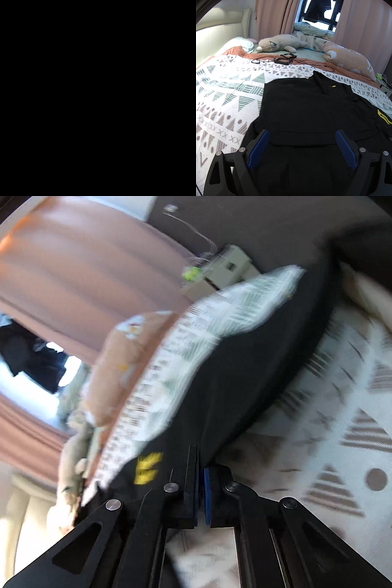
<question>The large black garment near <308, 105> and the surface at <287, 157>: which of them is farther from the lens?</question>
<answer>large black garment near <308, 105></answer>
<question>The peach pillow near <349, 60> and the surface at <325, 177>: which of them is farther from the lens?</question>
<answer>peach pillow near <349, 60></answer>
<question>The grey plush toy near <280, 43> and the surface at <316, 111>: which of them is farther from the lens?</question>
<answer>grey plush toy near <280, 43></answer>
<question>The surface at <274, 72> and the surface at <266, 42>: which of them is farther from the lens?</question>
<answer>surface at <266, 42></answer>
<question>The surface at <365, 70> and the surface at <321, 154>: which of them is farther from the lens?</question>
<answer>surface at <365, 70></answer>
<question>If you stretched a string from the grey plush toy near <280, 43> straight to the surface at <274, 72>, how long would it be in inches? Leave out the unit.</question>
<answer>21.5</answer>
